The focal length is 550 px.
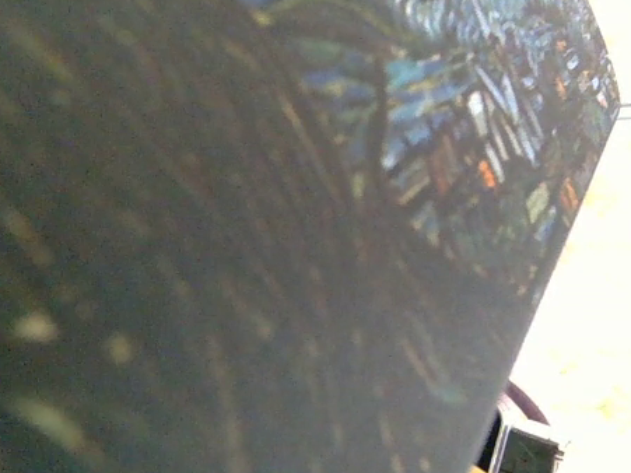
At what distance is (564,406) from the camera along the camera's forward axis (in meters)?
0.706

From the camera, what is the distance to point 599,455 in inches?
26.85

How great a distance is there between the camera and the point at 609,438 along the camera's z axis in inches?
26.96

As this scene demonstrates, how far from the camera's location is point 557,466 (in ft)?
0.619

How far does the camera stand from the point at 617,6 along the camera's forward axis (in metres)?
0.612

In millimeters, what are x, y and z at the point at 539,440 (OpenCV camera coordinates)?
(76, 70, 186)

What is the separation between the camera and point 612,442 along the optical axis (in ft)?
2.241

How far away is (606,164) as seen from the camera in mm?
780

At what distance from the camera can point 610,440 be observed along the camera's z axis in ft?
2.244

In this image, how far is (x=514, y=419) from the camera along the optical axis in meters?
0.186
